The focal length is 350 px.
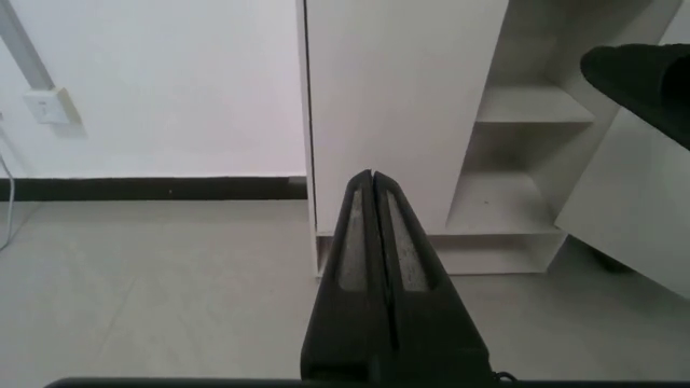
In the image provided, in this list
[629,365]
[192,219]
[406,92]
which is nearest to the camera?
[406,92]

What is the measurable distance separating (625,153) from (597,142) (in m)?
0.046

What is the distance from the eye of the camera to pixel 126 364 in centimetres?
56.4

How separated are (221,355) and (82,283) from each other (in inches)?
12.93

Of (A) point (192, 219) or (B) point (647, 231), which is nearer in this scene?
(B) point (647, 231)

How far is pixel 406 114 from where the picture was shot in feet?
1.548

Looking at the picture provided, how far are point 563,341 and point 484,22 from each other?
558 mm

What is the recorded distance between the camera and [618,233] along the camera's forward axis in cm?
54.1

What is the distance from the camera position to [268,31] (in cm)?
63.3

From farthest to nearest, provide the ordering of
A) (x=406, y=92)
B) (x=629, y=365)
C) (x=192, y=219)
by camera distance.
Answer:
1. (x=192, y=219)
2. (x=629, y=365)
3. (x=406, y=92)

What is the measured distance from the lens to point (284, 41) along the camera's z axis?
0.642 metres

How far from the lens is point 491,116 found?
0.552 metres

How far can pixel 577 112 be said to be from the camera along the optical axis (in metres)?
0.555

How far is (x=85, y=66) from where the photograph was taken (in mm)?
658

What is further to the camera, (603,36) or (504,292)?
(504,292)

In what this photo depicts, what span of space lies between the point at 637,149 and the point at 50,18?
958 mm

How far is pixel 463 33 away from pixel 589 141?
0.997 ft

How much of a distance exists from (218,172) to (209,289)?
27.0 centimetres

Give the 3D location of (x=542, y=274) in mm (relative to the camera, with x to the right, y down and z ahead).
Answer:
(420, 157, 724)

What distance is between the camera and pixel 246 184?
2.691 feet

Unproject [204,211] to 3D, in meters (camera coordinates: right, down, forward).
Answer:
(-0.316, 0.030, 0.814)

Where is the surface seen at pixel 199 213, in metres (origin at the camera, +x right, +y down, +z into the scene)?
(-0.324, 0.035, 0.808)

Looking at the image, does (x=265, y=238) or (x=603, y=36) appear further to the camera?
(x=265, y=238)
